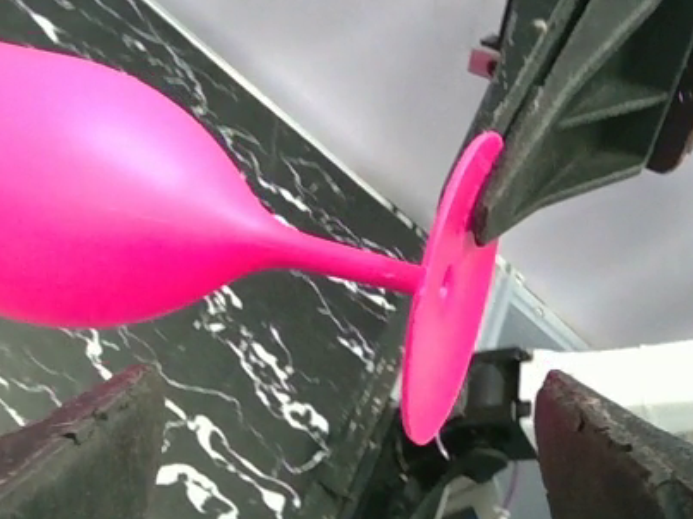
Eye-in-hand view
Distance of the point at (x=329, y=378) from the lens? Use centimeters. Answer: About 64.4 centimeters.
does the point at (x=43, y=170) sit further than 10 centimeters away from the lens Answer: yes
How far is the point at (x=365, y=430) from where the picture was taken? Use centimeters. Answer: Roughly 63.8 centimeters from the viewpoint.
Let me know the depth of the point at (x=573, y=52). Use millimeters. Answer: Approximately 186 millimeters.
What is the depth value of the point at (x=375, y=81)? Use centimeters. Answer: 75.9 centimeters, roughly.
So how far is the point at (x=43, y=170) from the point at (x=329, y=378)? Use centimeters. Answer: Straight line: 48.5 centimeters.
